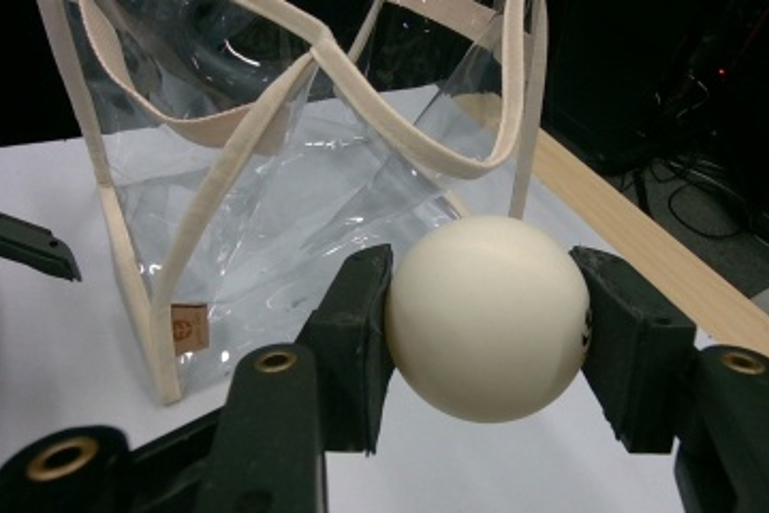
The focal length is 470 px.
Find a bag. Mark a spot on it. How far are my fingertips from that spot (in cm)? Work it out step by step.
Where the fingertips would meet: at (480, 283), depth ≈ 11.2 cm
Bag: at (317, 167), depth ≈ 41.8 cm
Ahead = object depth − fingertip depth = 41.8 − 11.2 = 30.6 cm
Right of the fingertips ≈ -12.2 cm
Down from the fingertips ≈ -8.6 cm
Total distance = √(ahead² + right² + down²) = √(30.6² + (-12.2)² + (-8.6)²) = 34.0 cm
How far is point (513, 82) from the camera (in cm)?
20.6
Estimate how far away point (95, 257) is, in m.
0.314
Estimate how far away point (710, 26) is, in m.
1.503
